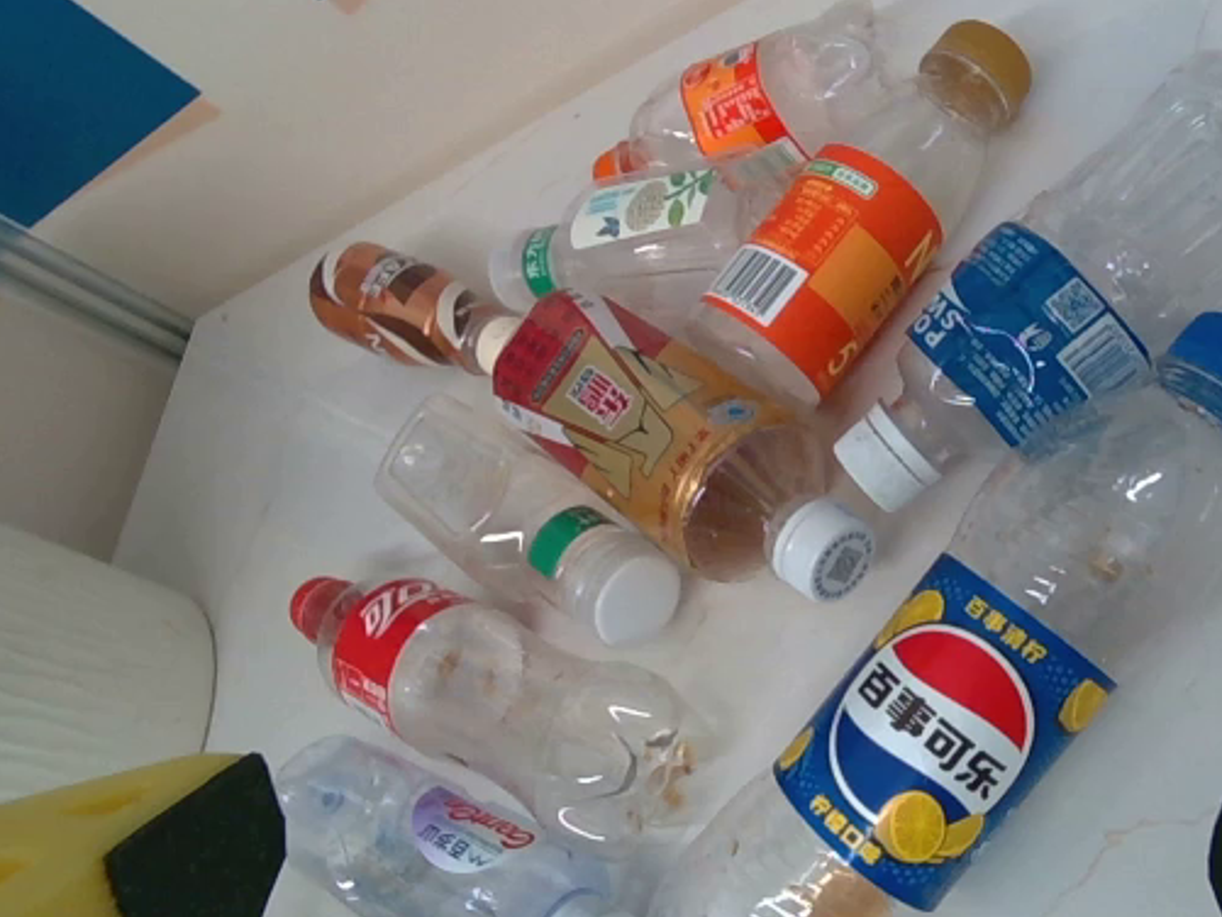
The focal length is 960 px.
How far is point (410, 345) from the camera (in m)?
0.507
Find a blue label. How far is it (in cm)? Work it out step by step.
Location: (967, 696)
Edge pixels: (842, 856), (1031, 617)
Size in pixels = sqrt((1031 - 842)**2 + (856 - 617)**2) = 305 px
Actual size ~ 7.6 cm
Depth = focal length * actual size / size in pixels = 960 * 7.6 / 305 = 23.9 cm
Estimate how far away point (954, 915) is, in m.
0.271
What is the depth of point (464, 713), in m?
0.338
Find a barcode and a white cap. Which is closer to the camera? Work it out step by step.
Barcode: at (762, 279), depth ~ 33.0 cm
White cap: at (825, 547), depth ~ 29.4 cm
Comparison: 29.4 < 33.0
Closer to the camera: white cap
